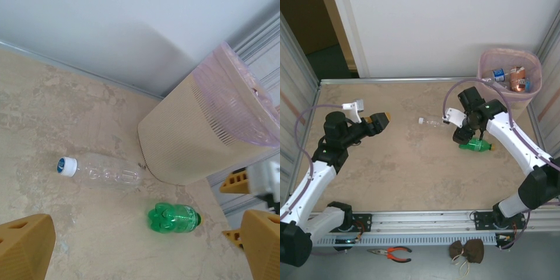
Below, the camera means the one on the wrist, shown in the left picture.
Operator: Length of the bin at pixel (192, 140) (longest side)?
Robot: 37.4 centimeters
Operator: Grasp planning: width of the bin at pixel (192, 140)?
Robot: 22.6 centimeters
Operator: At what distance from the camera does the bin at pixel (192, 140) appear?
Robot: 48.6 centimeters
